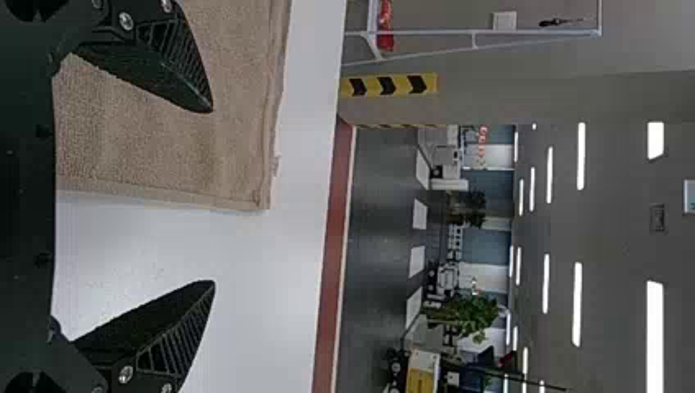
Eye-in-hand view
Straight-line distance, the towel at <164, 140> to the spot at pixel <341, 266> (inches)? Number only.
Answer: 115.4
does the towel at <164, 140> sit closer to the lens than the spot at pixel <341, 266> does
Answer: yes
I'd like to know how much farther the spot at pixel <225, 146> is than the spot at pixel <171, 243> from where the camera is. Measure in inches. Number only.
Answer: 1.9
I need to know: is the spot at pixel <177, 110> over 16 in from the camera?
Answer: no
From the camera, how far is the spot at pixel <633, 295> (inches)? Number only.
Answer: 147.5
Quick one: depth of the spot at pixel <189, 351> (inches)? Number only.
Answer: 6.6
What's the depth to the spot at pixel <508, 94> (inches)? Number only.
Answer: 84.5
